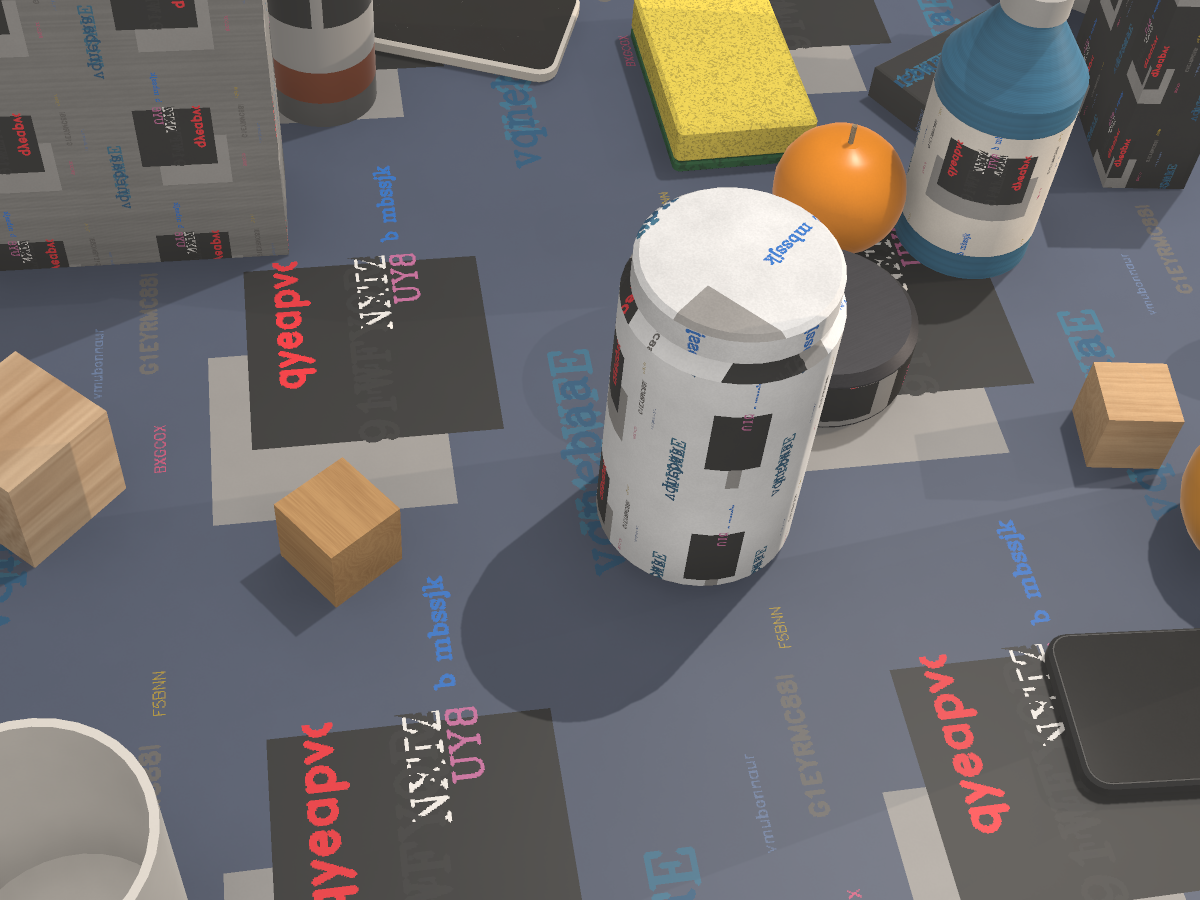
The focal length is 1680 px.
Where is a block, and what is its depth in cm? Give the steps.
Pixel: (339, 531)
Opposite edges: (304, 483), (375, 578)
Size in pixels = √((375 − 304)² + (578 − 483)²) = 119 px
Actual size ≈ 4.8 cm
Depth = focal length × actual size ÷ size in pixels = 1680 × 4.8 ÷ 119 = 67.8 cm
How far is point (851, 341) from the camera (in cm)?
72.5
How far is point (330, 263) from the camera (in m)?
0.781
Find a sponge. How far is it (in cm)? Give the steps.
Pixel: (720, 81)
Opposite edges: (651, 99), (790, 54)
Size in pixels = √((790 − 651)² + (99 − 54)²) = 146 px
Actual size ≈ 7.5 cm
Depth = focal length × actual size ÷ size in pixels = 1680 × 7.5 ÷ 146 = 86.3 cm
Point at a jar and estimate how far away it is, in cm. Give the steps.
Pixel: (717, 382)
Opposite edges: (612, 358), (820, 414)
Size in pixels = √((820 − 612)² + (414 − 358)²) = 215 px
Actual size ≈ 7.9 cm
Depth = focal length × actual size ÷ size in pixels = 1680 × 7.9 ÷ 215 = 61.7 cm
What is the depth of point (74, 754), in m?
0.532
